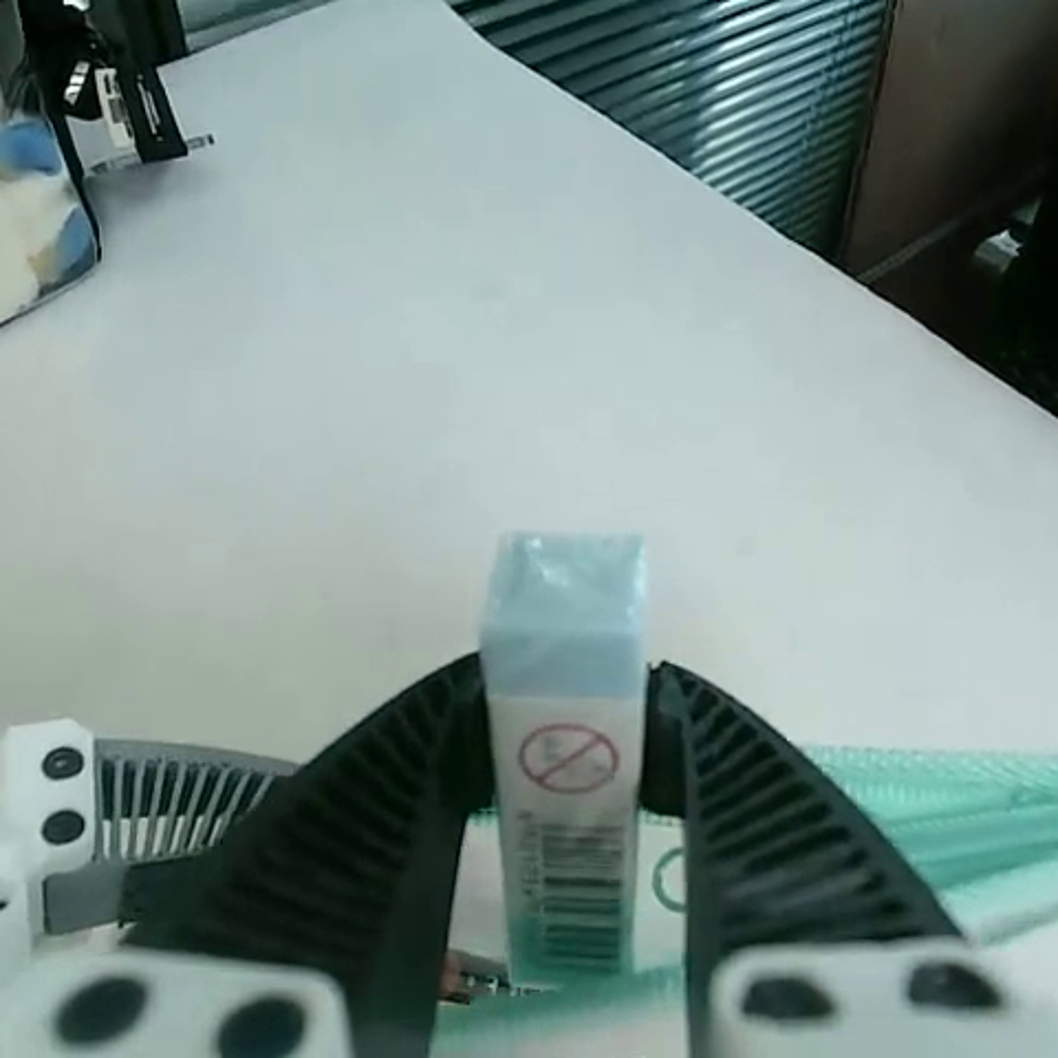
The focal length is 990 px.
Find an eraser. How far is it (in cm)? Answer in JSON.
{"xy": [565, 761], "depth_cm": 12.4}
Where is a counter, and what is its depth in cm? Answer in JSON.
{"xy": [422, 331], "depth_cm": 47.7}
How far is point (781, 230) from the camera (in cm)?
125.2
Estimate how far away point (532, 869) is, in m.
0.134
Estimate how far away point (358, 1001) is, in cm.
7.8
